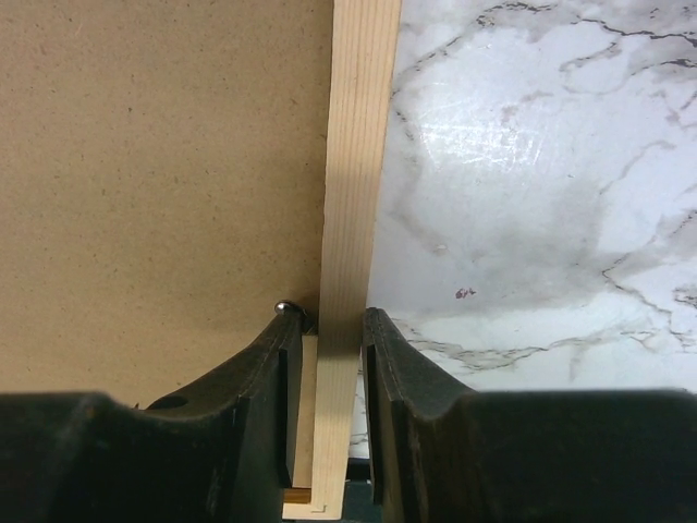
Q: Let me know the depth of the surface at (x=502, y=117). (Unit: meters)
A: Roughly 0.124 meters.
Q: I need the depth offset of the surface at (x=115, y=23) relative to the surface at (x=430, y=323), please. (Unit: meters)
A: Roughly -0.064 meters.
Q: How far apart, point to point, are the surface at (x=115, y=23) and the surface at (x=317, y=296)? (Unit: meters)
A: Roughly 0.095 meters.
